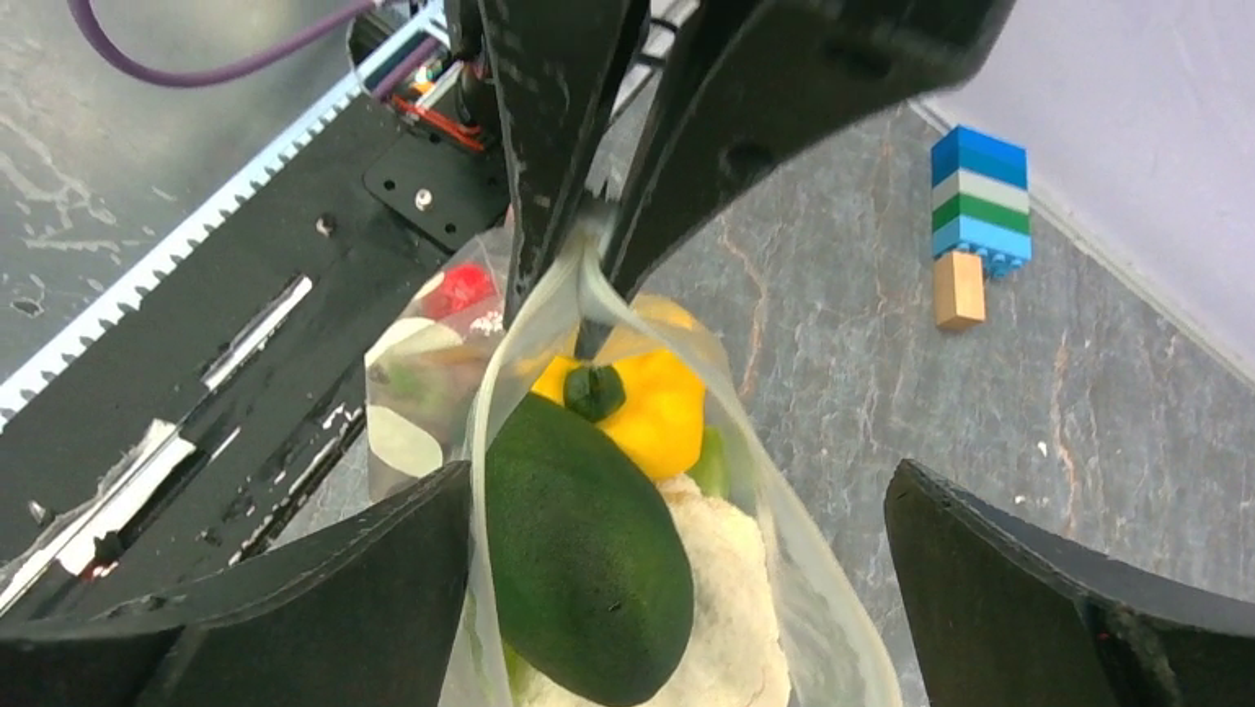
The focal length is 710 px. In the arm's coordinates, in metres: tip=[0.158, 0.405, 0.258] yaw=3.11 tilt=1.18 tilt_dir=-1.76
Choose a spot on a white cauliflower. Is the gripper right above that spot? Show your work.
White cauliflower: pixel (718, 706)
Spot straight below the gripper: (630, 494)
Offset right in the image ≈ 0.043 m
Offset up in the image ≈ -0.061 m
Image right, in the arm's axes = (cos(yaw), sin(yaw)) = (cos(3.11), sin(3.11)) = (-1.000, 0.032)
Image up, in the arm's axes = (-sin(yaw), cos(yaw)) = (-0.032, -1.000)
Move = offset right * image right + offset up * image up = 0.043 * (-1.000, 0.032) + (-0.061) * (-0.032, -1.000) = (-0.041, 0.062) m
New position = tip + move = (0.158, 0.405) + (-0.041, 0.062) = (0.117, 0.467) m
Length of the move = sqrt((-0.041)^2 + 0.062^2) = 0.074 m
Lined up (within 0.02 m)? 0.074 >= 0.02, so no
